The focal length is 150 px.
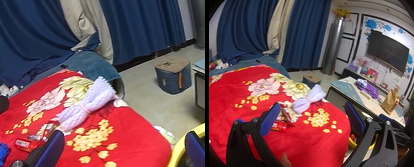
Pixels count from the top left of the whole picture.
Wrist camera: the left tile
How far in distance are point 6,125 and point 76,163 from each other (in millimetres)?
369

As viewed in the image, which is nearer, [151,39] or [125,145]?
[125,145]

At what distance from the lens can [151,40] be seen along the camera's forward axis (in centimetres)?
192.8

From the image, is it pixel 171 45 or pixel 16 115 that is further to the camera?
pixel 171 45

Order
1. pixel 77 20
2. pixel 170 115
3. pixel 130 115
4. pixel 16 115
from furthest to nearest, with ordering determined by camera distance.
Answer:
pixel 77 20, pixel 170 115, pixel 16 115, pixel 130 115

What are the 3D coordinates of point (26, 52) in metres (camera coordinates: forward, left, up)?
(1.555, 0.871, 0.357)

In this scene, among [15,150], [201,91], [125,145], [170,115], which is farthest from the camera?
[170,115]

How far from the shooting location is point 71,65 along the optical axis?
124.2cm

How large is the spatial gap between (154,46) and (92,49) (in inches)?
36.38

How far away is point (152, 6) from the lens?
175.1 centimetres

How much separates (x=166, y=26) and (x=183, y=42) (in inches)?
14.60

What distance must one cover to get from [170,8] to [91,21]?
1083mm

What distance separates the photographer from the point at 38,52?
163.3 centimetres

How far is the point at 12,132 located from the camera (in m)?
0.395

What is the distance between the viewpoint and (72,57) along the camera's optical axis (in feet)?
4.938

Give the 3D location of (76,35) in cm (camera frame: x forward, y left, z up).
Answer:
(162.3, 29.3, 53.0)

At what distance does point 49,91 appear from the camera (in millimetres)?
580

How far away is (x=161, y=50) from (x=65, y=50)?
1.326 meters

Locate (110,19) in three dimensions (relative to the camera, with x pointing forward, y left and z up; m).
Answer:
(1.739, -0.081, 0.773)

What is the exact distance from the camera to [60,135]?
4.16 inches

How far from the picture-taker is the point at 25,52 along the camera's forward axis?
1549mm

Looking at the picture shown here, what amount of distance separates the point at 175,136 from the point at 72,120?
780mm

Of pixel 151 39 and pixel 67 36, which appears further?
pixel 151 39
